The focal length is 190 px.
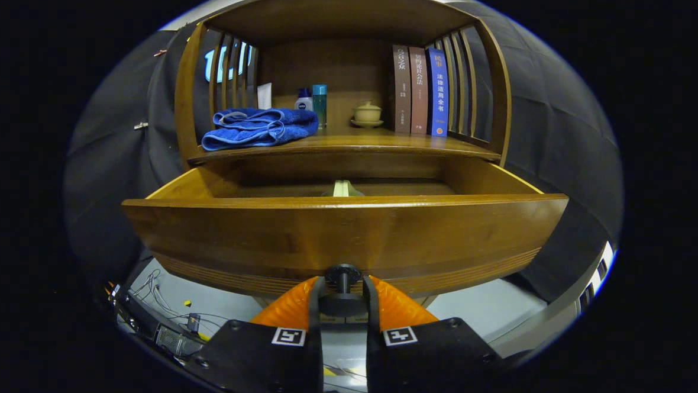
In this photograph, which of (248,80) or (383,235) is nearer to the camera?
(383,235)

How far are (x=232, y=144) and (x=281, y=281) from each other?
0.834 ft

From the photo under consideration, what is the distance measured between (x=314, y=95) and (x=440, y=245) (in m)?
0.48

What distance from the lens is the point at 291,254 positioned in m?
0.12

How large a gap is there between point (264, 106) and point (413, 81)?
39.0 centimetres

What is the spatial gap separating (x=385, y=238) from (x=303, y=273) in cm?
6.8

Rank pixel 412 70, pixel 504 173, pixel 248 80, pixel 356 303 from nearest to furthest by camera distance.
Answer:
pixel 356 303, pixel 504 173, pixel 412 70, pixel 248 80

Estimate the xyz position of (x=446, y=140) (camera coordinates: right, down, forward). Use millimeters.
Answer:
(186, -124, 324)

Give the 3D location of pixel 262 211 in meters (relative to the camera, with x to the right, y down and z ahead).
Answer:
(-0.052, 0.010, 0.108)

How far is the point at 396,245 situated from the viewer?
0.12 m

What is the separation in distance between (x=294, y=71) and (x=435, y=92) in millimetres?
407

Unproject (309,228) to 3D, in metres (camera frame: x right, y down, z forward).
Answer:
(-0.024, 0.022, 0.113)

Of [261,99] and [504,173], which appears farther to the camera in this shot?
[261,99]

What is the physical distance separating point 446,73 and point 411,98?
0.390 ft

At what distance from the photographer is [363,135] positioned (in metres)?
0.34

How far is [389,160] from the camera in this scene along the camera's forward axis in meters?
0.41

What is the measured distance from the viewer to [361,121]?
17.95 inches

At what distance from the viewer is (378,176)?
1.380ft

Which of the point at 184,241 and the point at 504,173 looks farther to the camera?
the point at 504,173

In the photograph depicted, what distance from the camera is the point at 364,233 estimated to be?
0.379 feet

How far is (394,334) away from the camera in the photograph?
56 millimetres

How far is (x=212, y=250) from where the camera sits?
0.397 ft

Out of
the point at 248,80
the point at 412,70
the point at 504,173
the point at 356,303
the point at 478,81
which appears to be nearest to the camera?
the point at 356,303
